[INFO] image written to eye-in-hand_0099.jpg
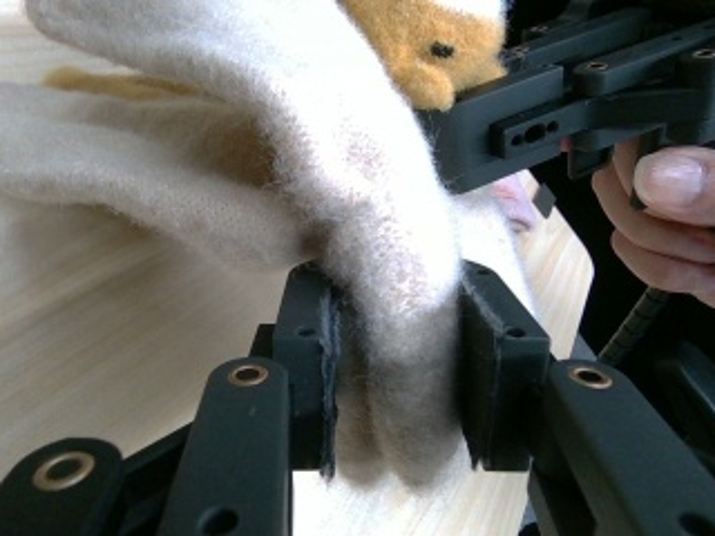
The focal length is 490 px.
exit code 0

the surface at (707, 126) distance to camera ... 0.118 m
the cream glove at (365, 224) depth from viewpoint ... 0.087 m
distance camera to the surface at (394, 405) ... 0.089 m
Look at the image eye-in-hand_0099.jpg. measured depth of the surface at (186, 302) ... 0.184 m
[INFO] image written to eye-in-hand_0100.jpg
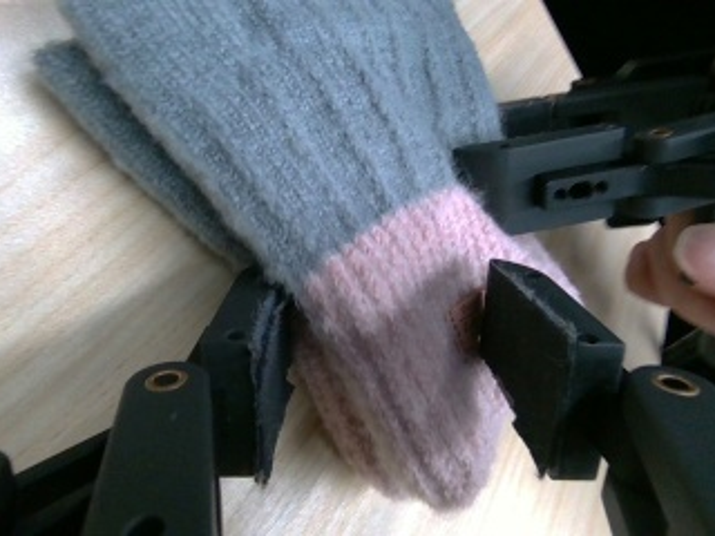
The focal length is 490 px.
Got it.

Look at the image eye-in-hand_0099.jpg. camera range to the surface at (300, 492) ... 0.179 m
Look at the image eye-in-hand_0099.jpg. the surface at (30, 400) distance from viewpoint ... 0.139 m
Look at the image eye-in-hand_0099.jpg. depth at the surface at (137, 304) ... 0.171 m
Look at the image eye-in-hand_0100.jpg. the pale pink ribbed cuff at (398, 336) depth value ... 0.104 m
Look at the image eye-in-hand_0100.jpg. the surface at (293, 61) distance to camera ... 0.103 m
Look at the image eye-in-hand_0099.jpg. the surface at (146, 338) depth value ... 0.168 m
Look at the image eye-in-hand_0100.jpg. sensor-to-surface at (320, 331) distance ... 0.096 m
